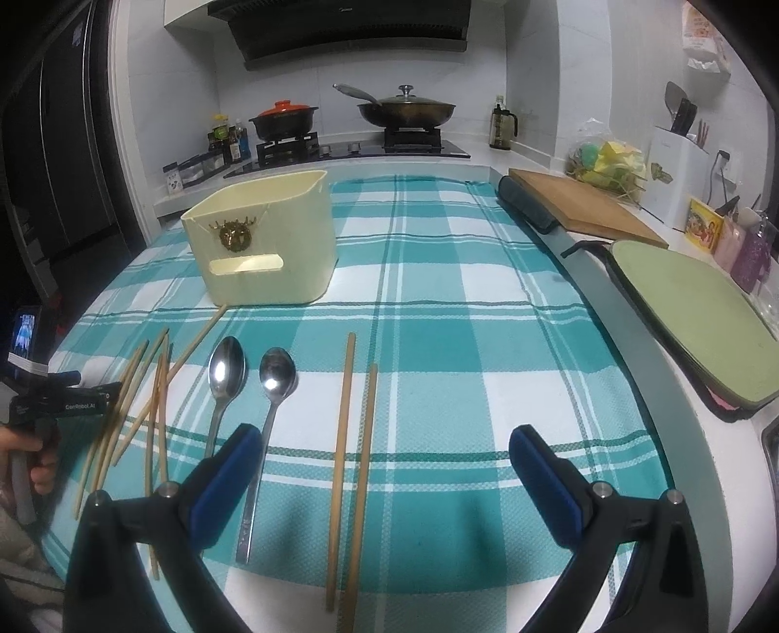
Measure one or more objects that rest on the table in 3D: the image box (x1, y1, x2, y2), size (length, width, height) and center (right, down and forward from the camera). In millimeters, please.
- metal spoon: [205, 336, 246, 458]; [106, 33, 24]; [-142, 63, 220] mm

